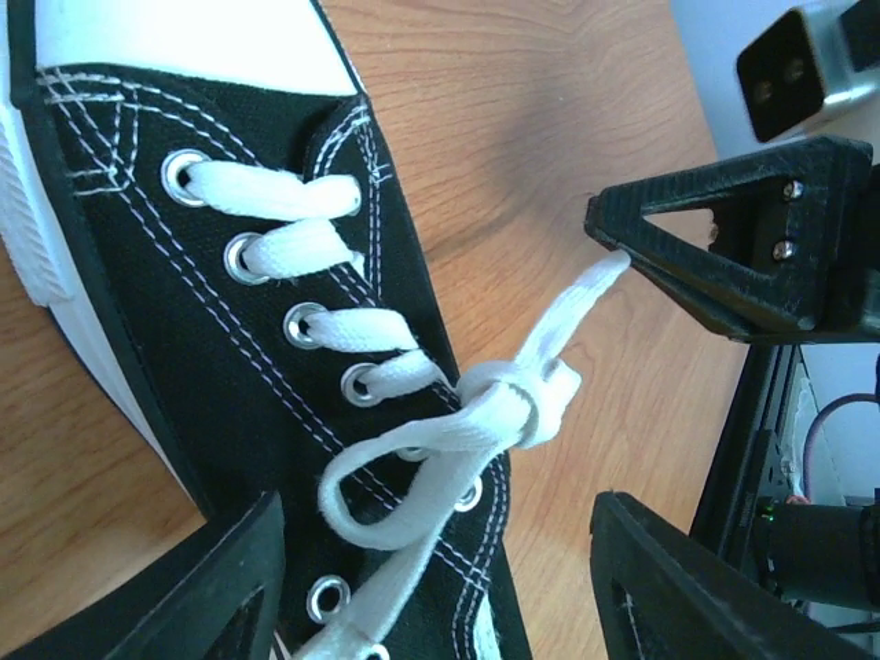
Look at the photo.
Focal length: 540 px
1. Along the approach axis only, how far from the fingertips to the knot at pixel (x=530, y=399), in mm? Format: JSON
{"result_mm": 28}
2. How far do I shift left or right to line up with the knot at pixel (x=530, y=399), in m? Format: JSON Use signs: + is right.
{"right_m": 0.020}
